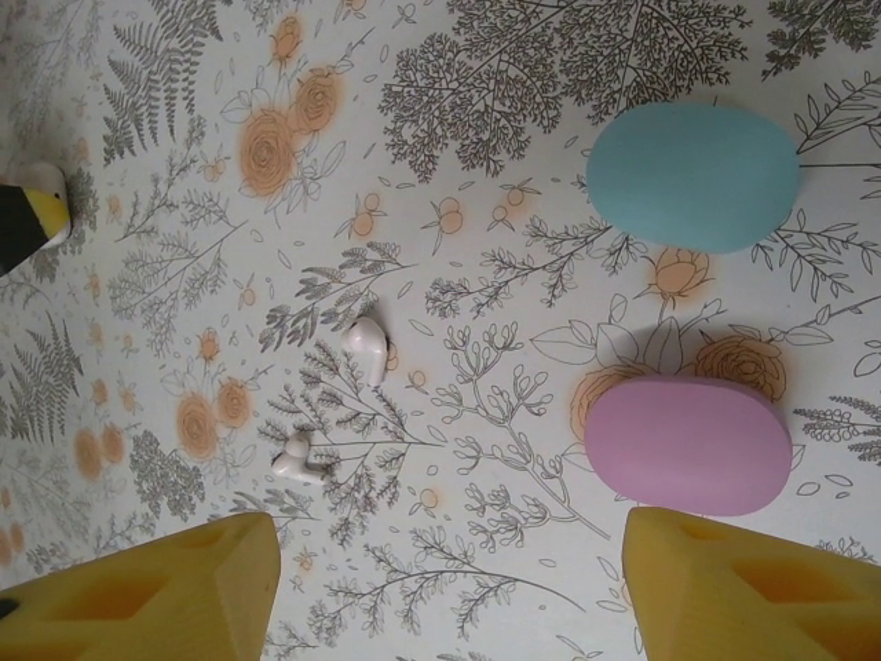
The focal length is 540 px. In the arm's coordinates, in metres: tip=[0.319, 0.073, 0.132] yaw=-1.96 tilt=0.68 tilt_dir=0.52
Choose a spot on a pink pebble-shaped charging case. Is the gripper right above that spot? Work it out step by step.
Pink pebble-shaped charging case: pixel (702, 446)
Spot straight below the gripper: (607, 427)
Gap right in the image ≈ 0.028 m
Gap up in the image ≈ -0.003 m
Image right, in the arm's axes = (cos(yaw), sin(yaw)) = (cos(-1.96), sin(-1.96)) = (-0.379, -0.925)
Image up, in the arm's axes = (-sin(yaw), cos(yaw)) = (0.925, -0.379)
Move = gap right * image right + gap up * image up = 0.028 * (-0.379, -0.925) + (-0.003) * (0.925, -0.379) = (-0.013, -0.025) m
New position = tip + move = (0.319, 0.073) + (-0.013, -0.025) = (0.306, 0.048) m
Distance to move = sqrt((-0.013)^2 + (-0.025)^2) = 0.028 m
Lined up (within 0.02 m)? 0.028 >= 0.02, so no
